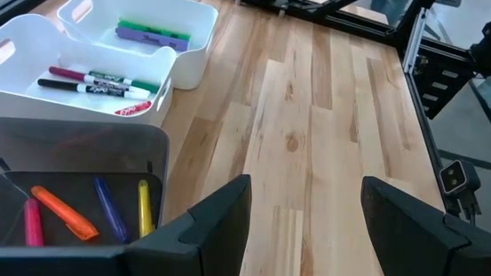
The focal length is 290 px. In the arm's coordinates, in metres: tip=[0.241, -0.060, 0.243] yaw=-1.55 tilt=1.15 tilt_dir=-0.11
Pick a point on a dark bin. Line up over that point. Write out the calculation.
Dark bin: pixel (80, 156)
Going straight down, the gripper lands: below the image
Error right in the image ~ -0.189 m
Error up in the image ~ 0.147 m
Image right, in the arm's axes = (cos(yaw), sin(yaw)) = (cos(-1.55), sin(-1.55)) = (0.021, -1.000)
Image up, in the arm's axes = (-sin(yaw), cos(yaw)) = (1.000, 0.021)
Move = error right * image right + error up * image up = -0.189 * (0.021, -1.000) + 0.147 * (1.000, 0.021) = (0.143, 0.192) m
Goal = tip + move = (0.241, -0.060) + (0.143, 0.192) = (0.384, 0.132) m
Distance to move = sqrt(0.143**2 + 0.192**2) = 0.239 m
Lined up before the move (within 0.02 m)? 0.239 >= 0.02, so no
